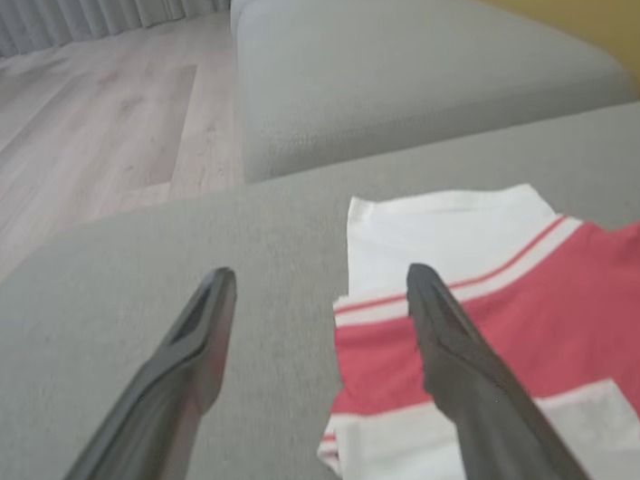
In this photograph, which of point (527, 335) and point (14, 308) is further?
point (14, 308)

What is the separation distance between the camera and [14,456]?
0.745 feet

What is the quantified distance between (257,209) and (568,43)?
583 mm

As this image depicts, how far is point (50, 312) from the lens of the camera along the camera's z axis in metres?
0.318

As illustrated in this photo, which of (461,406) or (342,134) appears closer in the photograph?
(461,406)

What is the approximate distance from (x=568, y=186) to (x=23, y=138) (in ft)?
6.516

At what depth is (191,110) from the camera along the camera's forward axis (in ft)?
5.564

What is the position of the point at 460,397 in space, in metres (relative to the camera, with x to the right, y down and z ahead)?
(0.025, 0.028, 0.078)

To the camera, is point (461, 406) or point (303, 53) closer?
point (461, 406)

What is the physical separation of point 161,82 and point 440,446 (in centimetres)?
216.7

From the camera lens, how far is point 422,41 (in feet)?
2.298

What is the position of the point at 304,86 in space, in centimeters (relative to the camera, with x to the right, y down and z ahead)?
(-2.2, -22.5, 64.7)

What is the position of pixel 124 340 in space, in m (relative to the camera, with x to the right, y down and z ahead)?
(-0.123, 0.063, 0.278)

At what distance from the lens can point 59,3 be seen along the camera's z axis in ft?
10.219

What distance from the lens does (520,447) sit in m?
0.063

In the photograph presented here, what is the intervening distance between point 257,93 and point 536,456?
2.336 ft

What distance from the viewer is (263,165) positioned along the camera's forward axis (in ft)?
1.973

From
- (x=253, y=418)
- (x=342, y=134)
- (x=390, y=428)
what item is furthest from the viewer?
(x=342, y=134)

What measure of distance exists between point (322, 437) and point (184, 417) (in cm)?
14.6

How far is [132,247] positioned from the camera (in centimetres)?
36.7

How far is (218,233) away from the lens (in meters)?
0.358

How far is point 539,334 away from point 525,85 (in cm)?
47.1

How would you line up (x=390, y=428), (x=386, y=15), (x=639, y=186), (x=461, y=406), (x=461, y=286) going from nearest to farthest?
(x=461, y=406) < (x=390, y=428) < (x=461, y=286) < (x=639, y=186) < (x=386, y=15)
